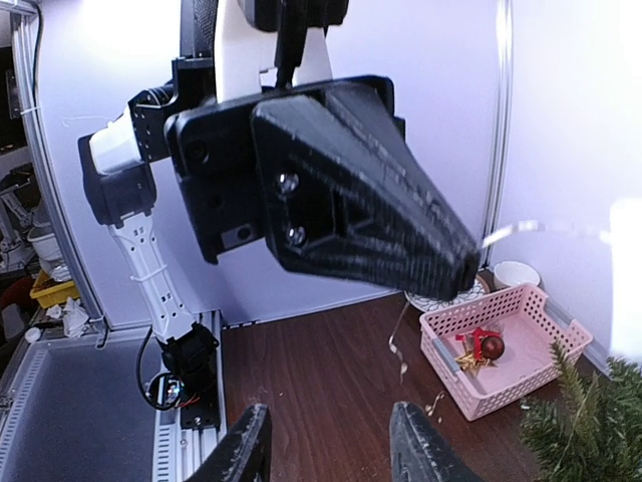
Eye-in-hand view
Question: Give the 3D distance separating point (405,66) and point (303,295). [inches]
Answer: approx. 21.7 inches

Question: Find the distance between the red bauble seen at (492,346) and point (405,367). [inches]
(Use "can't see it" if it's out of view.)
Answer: approx. 6.6 inches

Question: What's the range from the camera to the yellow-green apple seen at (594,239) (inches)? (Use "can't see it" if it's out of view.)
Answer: can't see it

